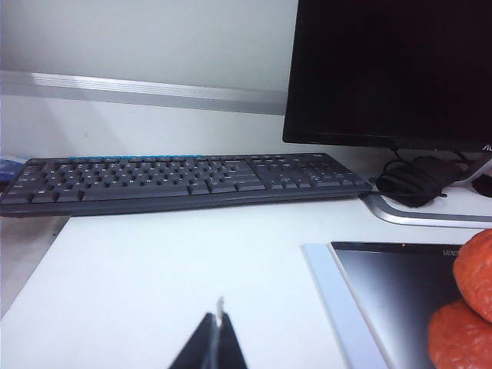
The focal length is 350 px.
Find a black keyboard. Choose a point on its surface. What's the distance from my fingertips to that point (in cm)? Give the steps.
Where the fingertips would meet: pixel (218, 325), depth: about 9.5 cm
Black keyboard: pixel (60, 186), depth: about 39.7 cm
Forward = object depth - fingertip depth = 39.7 - 9.5 = 30.2 cm
Right of the fingertips: about -20.8 cm
Down from the fingertips: about -3.7 cm
Straight-line distance = sqrt(forward^2 + right^2 + down^2) = sqrt(30.2^2 + (-20.8)^2 + (-3.7)^2) = 36.9 cm
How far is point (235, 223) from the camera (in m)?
0.40
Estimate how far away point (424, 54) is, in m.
0.39
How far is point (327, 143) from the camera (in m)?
0.44
